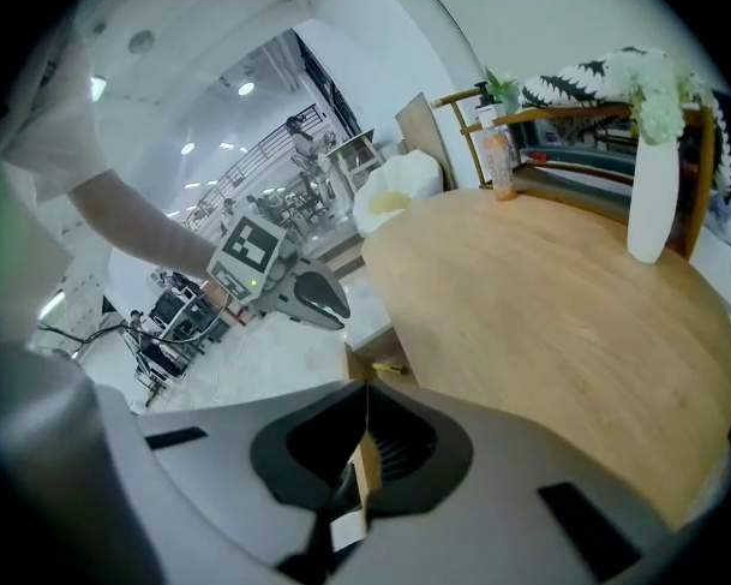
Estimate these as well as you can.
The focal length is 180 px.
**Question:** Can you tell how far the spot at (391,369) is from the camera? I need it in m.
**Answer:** In camera coordinates, the spot at (391,369) has a depth of 0.384m.

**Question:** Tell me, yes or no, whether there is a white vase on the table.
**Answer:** Yes, there is.

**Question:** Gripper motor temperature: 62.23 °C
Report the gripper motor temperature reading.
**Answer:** 62.23 °C

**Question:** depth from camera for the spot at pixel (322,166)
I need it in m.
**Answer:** The spot at pixel (322,166) appears at a camera distance of 2.168m.

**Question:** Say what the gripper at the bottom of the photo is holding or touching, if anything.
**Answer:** The gripper's jaws look closed and don't appear to be holding anything.

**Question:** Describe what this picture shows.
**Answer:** A wide-angle view from a gripper shows a light wooden table with a white vase and a pump bottle, another gripper with a black-and-white marker beside a person's arm, and a large bright room with people in the background.

